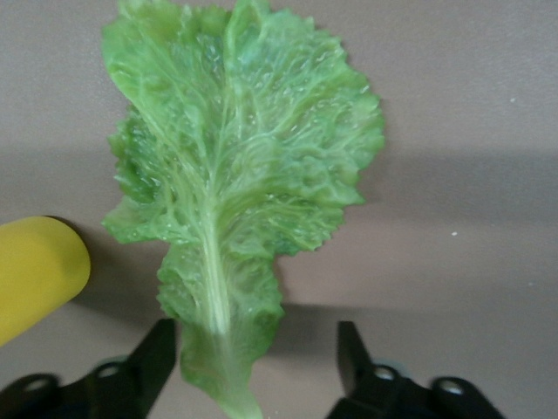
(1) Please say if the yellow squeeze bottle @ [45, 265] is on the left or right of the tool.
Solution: left
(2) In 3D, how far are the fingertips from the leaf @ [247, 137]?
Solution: ~9.4 centimeters
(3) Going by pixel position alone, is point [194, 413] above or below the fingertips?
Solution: below
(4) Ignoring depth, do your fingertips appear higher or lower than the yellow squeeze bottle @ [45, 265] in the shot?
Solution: lower
